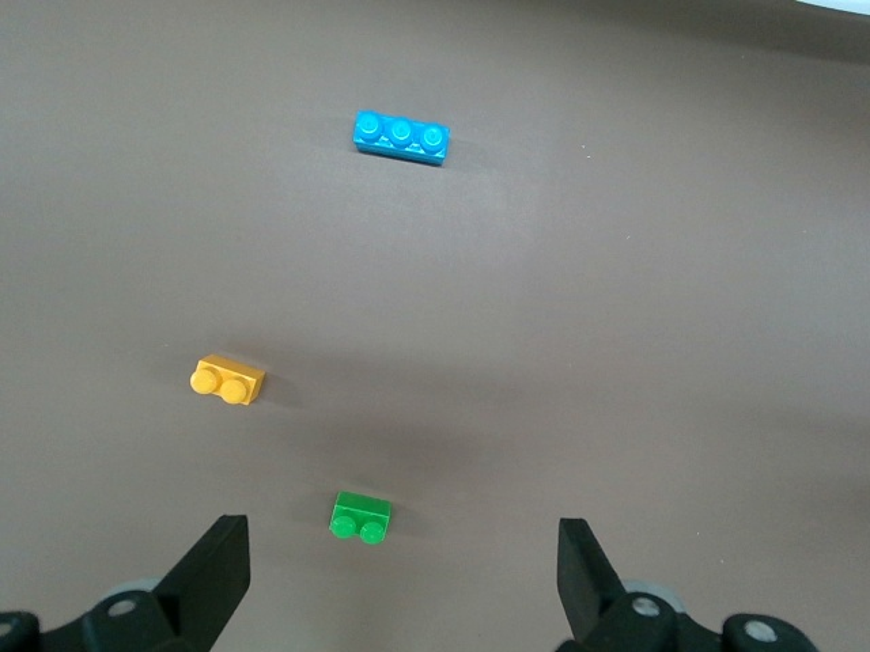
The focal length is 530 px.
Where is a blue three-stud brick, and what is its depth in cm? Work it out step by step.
Location: (382, 135)
Endpoints: (356, 129), (448, 146)
Size in pixels = √((448 - 356)² + (146 - 129)²) = 94 px
Real size ≈ 9.3 cm
Depth = focal length · real size / size in pixels = 530 · 9.3 / 94 = 52.4 cm
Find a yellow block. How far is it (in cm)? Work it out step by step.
Location: (222, 376)
Endpoints: (196, 370), (259, 391)
Size in pixels = √((259 - 196)² + (391 - 370)²) = 66 px
Real size ≈ 6.7 cm
Depth = focal length · real size / size in pixels = 530 · 6.7 / 66 = 53.8 cm
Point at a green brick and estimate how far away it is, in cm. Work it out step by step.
Location: (360, 516)
Endpoints: (334, 512), (388, 524)
Size in pixels = √((388 - 334)² + (524 - 512)²) = 55 px
Real size ≈ 6.2 cm
Depth = focal length · real size / size in pixels = 530 · 6.2 / 55 = 59.7 cm
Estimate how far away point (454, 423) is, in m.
0.619
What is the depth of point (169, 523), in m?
0.611
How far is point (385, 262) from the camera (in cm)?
58.6
